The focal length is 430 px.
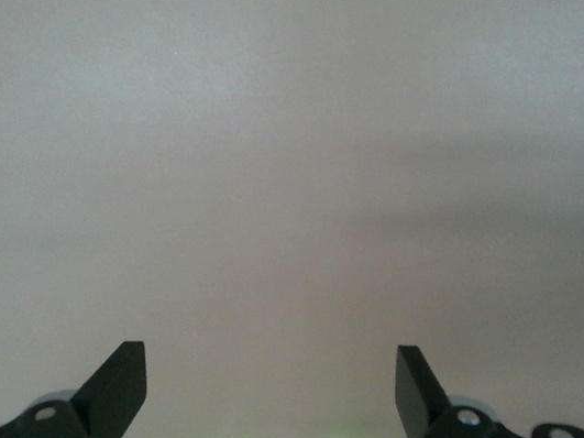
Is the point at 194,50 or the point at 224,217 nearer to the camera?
the point at 194,50

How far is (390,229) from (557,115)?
0.264m

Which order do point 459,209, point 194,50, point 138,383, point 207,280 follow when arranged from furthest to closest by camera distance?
point 207,280, point 459,209, point 194,50, point 138,383

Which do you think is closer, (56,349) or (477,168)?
(477,168)

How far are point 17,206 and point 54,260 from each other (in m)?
0.093

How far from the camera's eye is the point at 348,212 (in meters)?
0.595

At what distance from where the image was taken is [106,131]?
58.2 cm

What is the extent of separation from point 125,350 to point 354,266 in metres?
0.493

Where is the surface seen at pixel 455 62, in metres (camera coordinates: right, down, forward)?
(0.212, -0.203, 0.540)

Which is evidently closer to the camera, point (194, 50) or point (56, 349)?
point (194, 50)

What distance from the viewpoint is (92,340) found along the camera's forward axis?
26.10 inches

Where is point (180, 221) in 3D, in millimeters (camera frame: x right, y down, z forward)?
(-158, 4, 609)

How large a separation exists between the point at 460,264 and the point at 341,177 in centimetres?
21.2

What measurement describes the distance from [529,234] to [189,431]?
603mm

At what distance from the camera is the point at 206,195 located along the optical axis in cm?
59.8

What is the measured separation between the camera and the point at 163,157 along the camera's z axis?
58.8cm

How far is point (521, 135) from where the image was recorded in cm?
55.8

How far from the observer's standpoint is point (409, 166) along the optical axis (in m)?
0.575

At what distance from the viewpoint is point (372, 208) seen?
59.2 cm

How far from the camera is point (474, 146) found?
56.5cm

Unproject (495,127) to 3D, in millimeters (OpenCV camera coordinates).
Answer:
(271, -122, 557)

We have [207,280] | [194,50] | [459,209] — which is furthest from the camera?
[207,280]

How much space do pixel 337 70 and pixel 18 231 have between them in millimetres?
510
